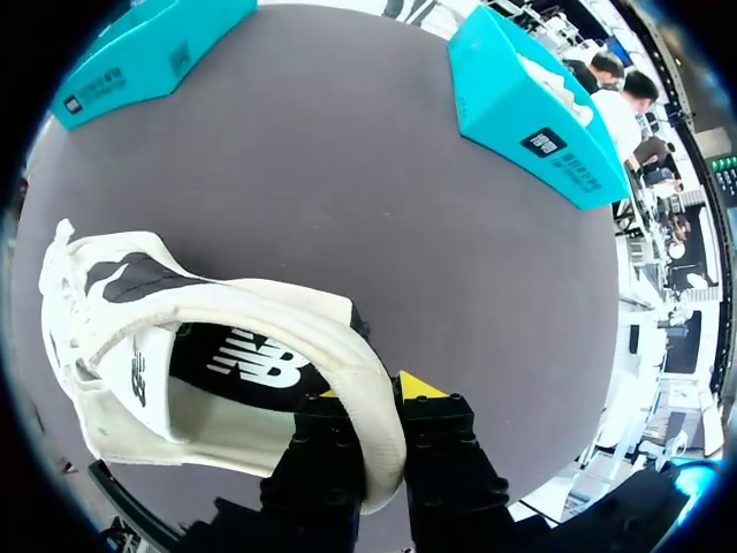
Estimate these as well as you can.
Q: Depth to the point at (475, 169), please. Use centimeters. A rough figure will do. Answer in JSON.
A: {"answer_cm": 28}
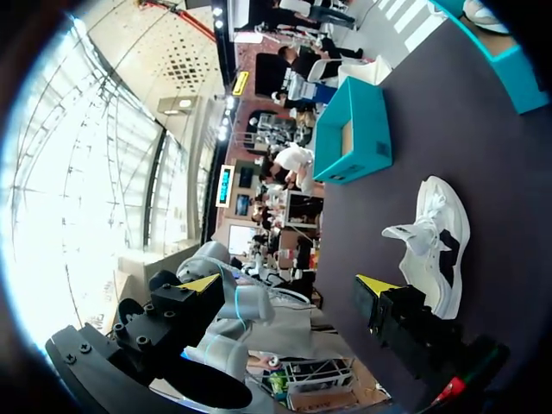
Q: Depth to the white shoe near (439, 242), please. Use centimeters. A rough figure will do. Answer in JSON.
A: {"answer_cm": 21}
